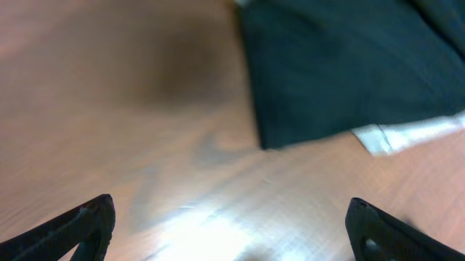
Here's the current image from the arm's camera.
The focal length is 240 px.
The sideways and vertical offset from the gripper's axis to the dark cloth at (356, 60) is 121mm to the right and 38mm up.
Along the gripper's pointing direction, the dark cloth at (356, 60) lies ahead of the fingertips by 164mm.
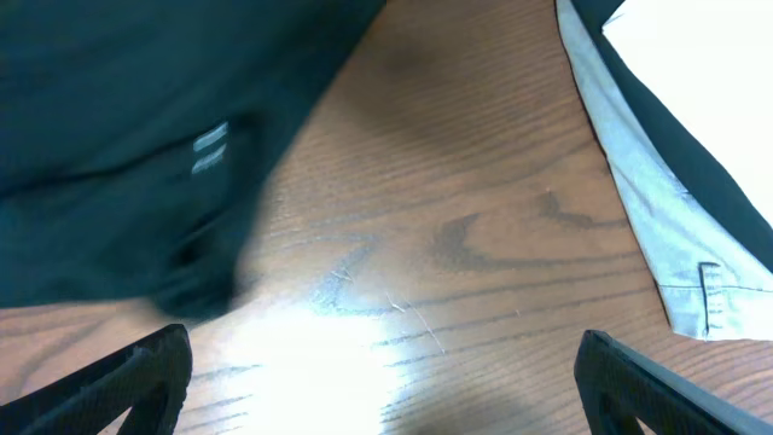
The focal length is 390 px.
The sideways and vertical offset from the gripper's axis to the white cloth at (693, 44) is 189mm to the right and 68mm up.
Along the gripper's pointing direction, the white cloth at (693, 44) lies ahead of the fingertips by 188mm.
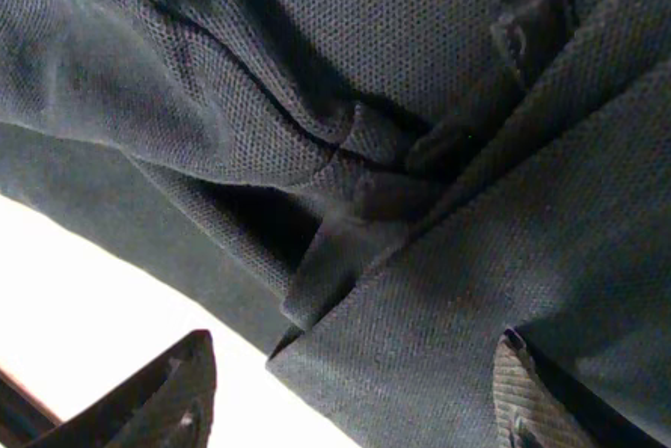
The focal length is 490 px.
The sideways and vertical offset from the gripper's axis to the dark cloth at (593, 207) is 36mm to the right and 39mm up.
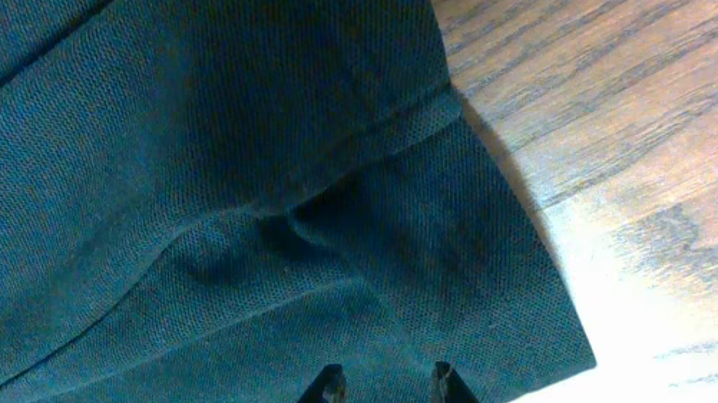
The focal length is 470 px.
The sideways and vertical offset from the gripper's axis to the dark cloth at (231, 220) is 39mm to the left and 25mm up.
